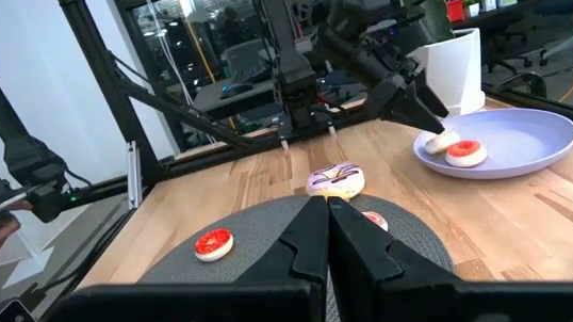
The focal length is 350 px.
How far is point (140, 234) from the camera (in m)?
0.569
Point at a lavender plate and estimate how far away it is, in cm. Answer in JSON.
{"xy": [528, 137], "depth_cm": 47.7}
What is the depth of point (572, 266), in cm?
27.8
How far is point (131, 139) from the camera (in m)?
0.741
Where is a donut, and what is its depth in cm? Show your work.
Pixel: (337, 181)
Opposite edges: (309, 176), (364, 183)
Size in the image = sqrt((364 - 309)^2 + (183 - 176)^2) = 55 px
Physical size ≈ 7.8 cm
Distance = focal length * physical size / size in the image = 350 * 7.8 / 55 = 49.6 cm
